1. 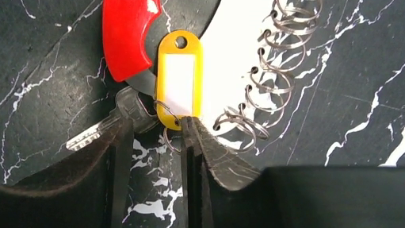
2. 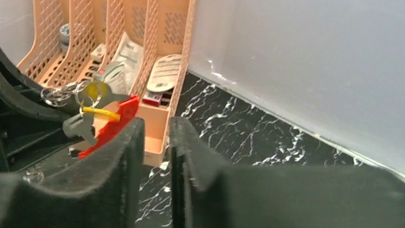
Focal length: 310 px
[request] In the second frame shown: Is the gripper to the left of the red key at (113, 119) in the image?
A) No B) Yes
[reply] A
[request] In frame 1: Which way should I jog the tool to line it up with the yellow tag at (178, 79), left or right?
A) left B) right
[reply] B
